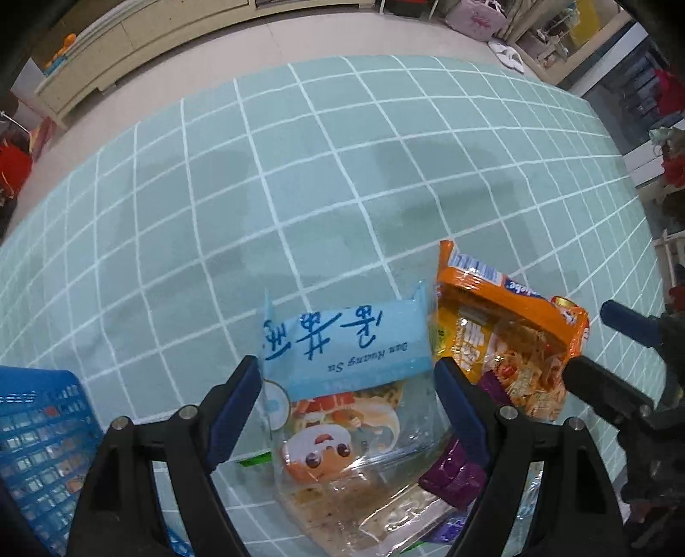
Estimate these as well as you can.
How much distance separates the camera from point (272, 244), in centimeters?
It's 13.6 cm away.
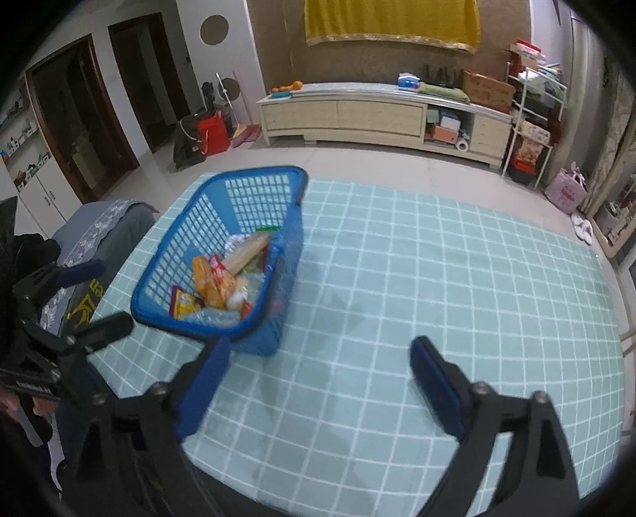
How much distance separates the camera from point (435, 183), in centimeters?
It's 115.1 cm away.
